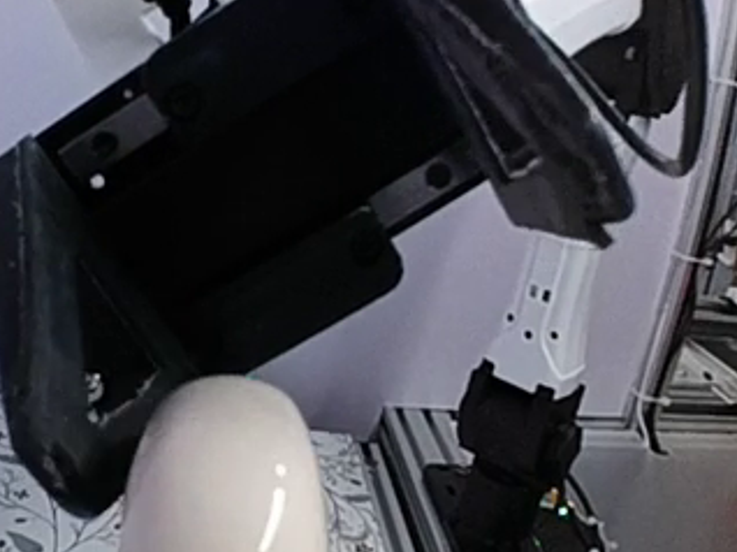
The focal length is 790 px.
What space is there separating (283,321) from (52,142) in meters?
0.062

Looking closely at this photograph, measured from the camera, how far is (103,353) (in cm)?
14.1

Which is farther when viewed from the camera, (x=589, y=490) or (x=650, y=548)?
(x=589, y=490)

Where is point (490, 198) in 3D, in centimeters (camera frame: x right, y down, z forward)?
(11.8, -7.3, 75.6)

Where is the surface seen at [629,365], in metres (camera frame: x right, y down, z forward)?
(0.286, 0.098, 0.835)

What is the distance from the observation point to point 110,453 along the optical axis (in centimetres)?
10.5

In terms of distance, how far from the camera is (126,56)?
6.28 inches

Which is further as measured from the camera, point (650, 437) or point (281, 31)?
point (650, 437)

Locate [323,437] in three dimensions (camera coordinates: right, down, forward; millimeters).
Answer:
(-40, 149, 725)

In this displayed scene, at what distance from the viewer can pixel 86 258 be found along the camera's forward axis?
14.0 cm

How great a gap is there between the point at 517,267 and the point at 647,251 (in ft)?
0.469

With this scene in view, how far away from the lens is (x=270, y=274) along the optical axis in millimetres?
163

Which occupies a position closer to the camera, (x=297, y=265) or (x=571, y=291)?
(x=297, y=265)

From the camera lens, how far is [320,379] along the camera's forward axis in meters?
0.786

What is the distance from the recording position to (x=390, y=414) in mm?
791

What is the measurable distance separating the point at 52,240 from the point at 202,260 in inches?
1.66

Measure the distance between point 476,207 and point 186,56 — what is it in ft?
2.058

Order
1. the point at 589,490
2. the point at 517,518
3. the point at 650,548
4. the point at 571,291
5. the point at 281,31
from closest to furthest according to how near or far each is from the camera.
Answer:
the point at 281,31, the point at 571,291, the point at 517,518, the point at 650,548, the point at 589,490

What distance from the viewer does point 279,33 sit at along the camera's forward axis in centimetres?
14.5

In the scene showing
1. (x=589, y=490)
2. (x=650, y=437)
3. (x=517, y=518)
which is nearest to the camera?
(x=517, y=518)

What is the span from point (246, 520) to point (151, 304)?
100 millimetres

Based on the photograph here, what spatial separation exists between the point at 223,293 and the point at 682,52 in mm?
380

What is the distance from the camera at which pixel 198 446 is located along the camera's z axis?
0.248 ft
